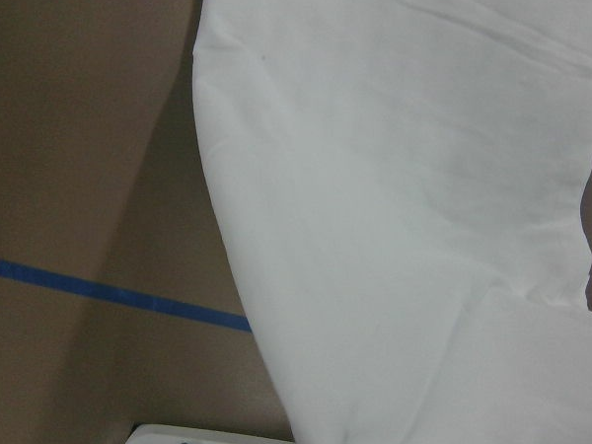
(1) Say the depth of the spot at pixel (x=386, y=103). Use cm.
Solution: Approximately 33.3 cm.
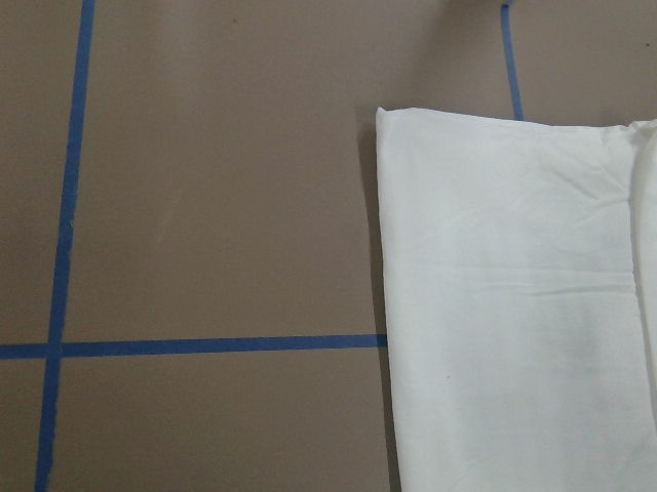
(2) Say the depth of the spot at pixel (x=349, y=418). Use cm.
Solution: Approximately 36.0 cm.
